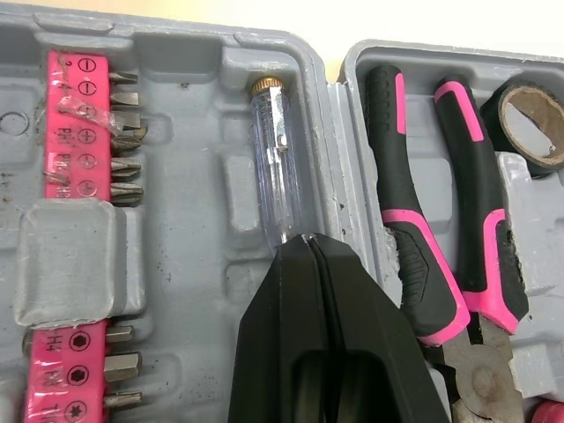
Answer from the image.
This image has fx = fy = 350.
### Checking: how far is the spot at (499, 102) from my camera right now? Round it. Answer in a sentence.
Its depth is about 0.14 metres.

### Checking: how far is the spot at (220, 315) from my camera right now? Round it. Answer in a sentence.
Its depth is about 0.10 metres.

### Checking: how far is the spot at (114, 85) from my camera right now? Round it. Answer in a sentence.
Its depth is about 0.11 metres.

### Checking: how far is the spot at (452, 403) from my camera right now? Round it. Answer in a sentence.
Its depth is about 0.10 metres.

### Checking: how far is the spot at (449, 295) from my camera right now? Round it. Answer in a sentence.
Its depth is about 0.11 metres.

